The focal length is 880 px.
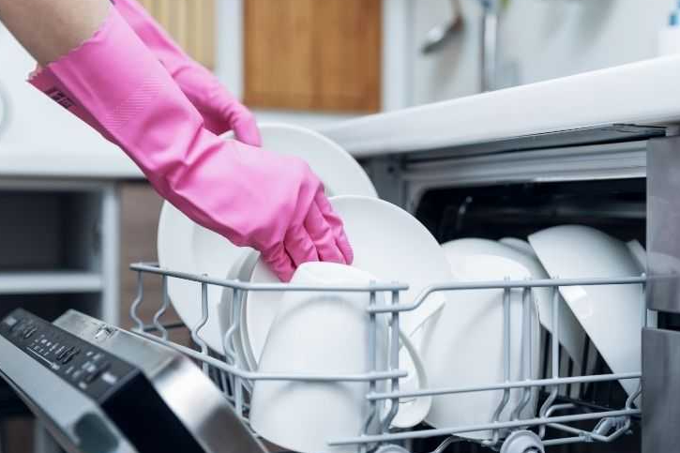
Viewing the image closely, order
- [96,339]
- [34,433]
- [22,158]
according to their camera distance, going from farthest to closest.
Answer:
[34,433] > [22,158] > [96,339]

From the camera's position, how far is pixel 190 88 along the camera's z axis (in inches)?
44.8

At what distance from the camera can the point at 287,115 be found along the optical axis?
7.09 feet

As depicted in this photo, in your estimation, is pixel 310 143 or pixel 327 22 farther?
pixel 327 22

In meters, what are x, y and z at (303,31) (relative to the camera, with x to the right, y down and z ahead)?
(-0.09, -0.48, 2.16)

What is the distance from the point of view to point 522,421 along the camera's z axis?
600 millimetres

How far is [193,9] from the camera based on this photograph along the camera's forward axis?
2019 mm

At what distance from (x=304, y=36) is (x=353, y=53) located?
14 cm

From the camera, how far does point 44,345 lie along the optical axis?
2.15ft

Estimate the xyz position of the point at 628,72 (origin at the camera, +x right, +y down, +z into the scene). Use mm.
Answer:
(219, -117, 666)

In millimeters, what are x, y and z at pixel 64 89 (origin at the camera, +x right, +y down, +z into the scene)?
(-216, -107, 698)

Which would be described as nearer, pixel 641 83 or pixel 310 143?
pixel 641 83

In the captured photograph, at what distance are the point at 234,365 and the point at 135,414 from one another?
128 mm

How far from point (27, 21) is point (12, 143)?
52.7 inches

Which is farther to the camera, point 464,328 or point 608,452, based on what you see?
point 608,452

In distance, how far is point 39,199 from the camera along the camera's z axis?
196 cm

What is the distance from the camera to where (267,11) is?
213 centimetres

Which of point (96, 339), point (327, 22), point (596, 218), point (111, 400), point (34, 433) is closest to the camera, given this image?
point (111, 400)

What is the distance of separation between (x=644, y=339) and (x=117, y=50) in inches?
18.0

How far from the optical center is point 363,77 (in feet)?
7.36

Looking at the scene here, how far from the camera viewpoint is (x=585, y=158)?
82 cm

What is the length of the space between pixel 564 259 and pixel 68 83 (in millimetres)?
425

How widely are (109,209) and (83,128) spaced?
1.97ft
